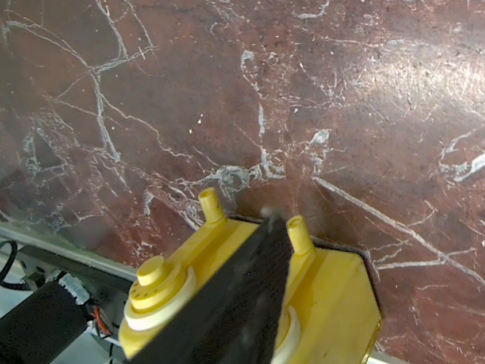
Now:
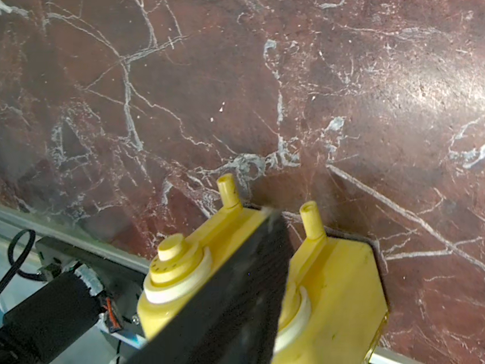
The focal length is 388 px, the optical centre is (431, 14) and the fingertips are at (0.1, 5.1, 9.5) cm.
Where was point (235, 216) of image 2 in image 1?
[219, 230]
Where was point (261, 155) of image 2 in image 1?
[244, 167]
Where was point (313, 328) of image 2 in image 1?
[304, 348]
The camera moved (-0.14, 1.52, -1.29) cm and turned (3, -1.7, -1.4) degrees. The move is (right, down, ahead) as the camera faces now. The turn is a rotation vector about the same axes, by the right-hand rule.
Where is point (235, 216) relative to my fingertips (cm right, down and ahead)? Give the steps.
Same point in image 1: (219, 230)
Lens distortion: small
With the camera's turn undone = (219, 230) rotated by (-3, 1.7, 1.4) degrees = (222, 248)
Disparity in y = 248 - 216 = 32 px
Pixels from centre = 248 - 14 = 234 px
Depth = (focal length * move down - pixels from centre * move ahead) / disparity = (388 * 1.52 - 234 * (-1.29)) / 32 = (589.76 - (-301.86)) / 32 = 891.62 / 32 = 27.9 cm
Right of the camera ~ -14.1 cm
Down from the camera ~ 13.6 cm
Offset = (right, down, depth) - fingertips = (-14.1, 13.6, 27.9) - (0.1, 5.1, 9.5) = (-14.2, 8.5, 18.4) cm
Is that point where the fingertips would close? no
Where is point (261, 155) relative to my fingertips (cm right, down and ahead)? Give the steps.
Same point in image 1: (244, 167)
Lens distortion: small
With the camera's turn undone = (244, 167) rotated by (-3, 1.7, 1.4) degrees = (250, 184)
Disparity in y = 184 - 155 = 29 px
Pixels from centre = 184 - 14 = 170 px
Depth = (focal length * move down - pixels from centre * move ahead) / disparity = (388 * 1.52 - 170 * (-1.29)) / 29 = (589.76 - (-219.3)) / 29 = 809.06 / 29 = 27.9 cm
Right of the camera ~ -12.2 cm
Down from the camera ~ 9.5 cm
Offset = (right, down, depth) - fingertips = (-12.2, 9.5, 27.9) - (0.1, 5.1, 9.5) = (-12.3, 4.4, 18.4) cm
Is that point where the fingertips would close? no
